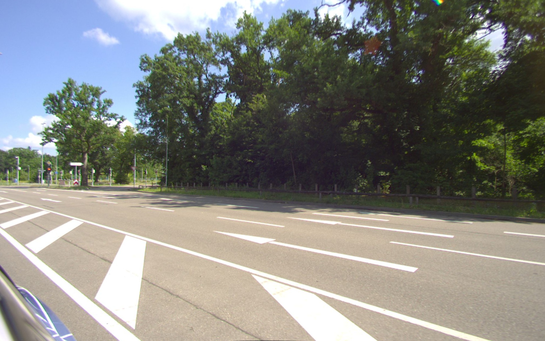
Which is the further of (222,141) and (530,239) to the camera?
(222,141)

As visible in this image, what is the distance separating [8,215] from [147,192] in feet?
59.5

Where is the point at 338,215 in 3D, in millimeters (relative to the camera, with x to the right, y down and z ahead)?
(2707, 1716, 10981)

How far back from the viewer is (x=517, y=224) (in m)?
8.89

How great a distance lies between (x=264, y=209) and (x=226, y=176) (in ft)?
54.1

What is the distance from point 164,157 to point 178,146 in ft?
16.3

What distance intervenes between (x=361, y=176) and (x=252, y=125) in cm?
1438

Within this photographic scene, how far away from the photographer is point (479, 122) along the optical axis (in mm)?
15019

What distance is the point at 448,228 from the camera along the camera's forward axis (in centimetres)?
778

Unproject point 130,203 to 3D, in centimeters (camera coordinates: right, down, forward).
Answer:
(-809, 195, 1663)

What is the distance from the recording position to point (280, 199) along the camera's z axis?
59.2ft

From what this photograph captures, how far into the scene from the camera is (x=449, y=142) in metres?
19.7

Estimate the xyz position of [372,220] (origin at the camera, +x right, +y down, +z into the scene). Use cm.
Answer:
(344, 162, 934)

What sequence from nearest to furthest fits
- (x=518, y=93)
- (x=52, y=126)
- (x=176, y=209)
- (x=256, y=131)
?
(x=176, y=209) < (x=518, y=93) < (x=256, y=131) < (x=52, y=126)

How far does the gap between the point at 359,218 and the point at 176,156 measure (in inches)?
1347

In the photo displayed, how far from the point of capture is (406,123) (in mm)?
21669

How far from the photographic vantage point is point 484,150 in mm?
15201

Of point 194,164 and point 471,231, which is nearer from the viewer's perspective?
point 471,231

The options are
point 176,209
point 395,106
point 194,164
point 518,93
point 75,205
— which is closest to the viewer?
point 176,209

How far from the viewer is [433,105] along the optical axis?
24.7 m

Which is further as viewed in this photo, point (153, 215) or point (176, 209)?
point (176, 209)

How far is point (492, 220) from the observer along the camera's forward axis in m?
9.76

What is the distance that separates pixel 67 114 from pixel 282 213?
1884 inches
